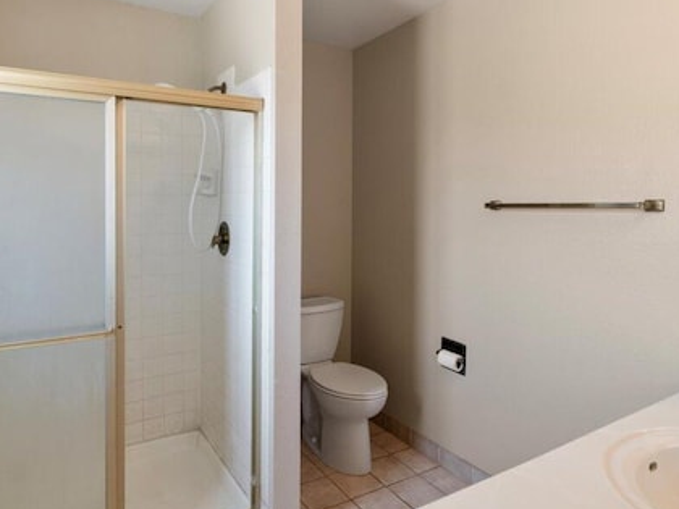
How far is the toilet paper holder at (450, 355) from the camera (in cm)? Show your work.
Edges: (451, 339), (451, 371)
Physical size: about 16.3 cm
Size in the image = 371 - 339 = 32 px
Focal length: about 450 px
Depth = focal length * physical size / size in the image = 450 * 16.3 / 32 = 229.2 cm
